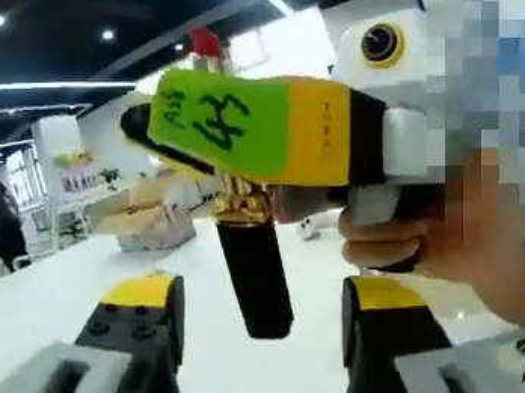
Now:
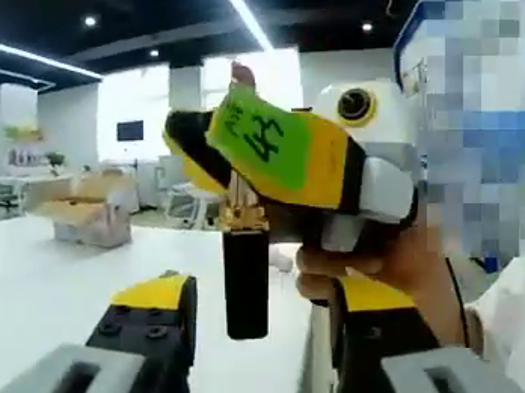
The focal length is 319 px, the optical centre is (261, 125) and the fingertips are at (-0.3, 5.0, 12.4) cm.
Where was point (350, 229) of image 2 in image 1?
[383, 198]
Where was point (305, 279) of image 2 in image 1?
[352, 247]
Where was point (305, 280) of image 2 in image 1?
[352, 249]
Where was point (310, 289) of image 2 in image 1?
[362, 256]
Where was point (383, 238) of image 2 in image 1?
[424, 201]
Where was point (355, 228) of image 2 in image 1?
[388, 195]
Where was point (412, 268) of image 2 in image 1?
[472, 218]
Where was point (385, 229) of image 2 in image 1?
[425, 190]
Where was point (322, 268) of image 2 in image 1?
[376, 233]
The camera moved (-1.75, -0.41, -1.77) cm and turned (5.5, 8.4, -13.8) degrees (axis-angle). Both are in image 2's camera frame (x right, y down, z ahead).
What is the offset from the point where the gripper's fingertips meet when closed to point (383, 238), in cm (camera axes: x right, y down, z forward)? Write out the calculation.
Same point in image 1: (424, 201)
Lens distortion: too large to triangulate
Depth by eye ≈ 18.4 cm
Right of the camera ≈ 7.8 cm
Down from the camera ≈ 7.3 cm
Offset = (right, down, depth) − fingertips = (7.8, 7.3, 18.4) − (-0.3, 5.0, 12.4) = (8.1, 2.3, 6.0) cm
Is that point where the fingertips would close? no
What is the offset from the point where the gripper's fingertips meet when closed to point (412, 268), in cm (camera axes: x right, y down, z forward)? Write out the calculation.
Same point in image 1: (472, 218)
Lens distortion: too large to triangulate
Depth by eye ≈ 17.4 cm
Right of the camera ≈ 9.8 cm
Down from the camera ≈ 9.3 cm
Offset = (right, down, depth) − fingertips = (9.8, 9.3, 17.4) − (-0.3, 5.0, 12.4) = (10.1, 4.3, 5.0) cm
Is that point where the fingertips would close? no
